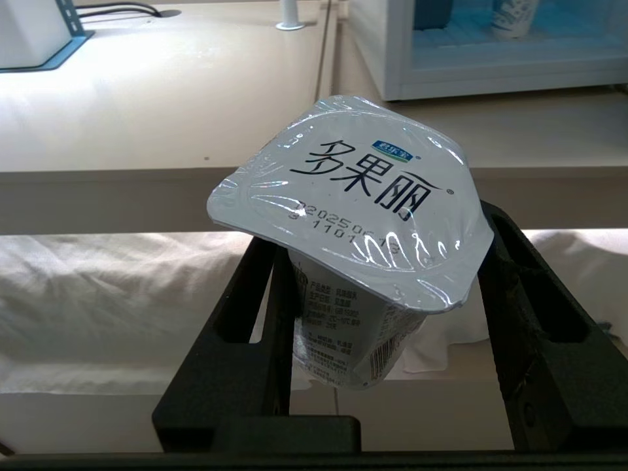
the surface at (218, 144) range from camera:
20 inches.
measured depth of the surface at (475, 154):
18 inches.
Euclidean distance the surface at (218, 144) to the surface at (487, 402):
29 inches.
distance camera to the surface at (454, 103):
22 inches.
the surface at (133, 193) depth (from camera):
20 inches.
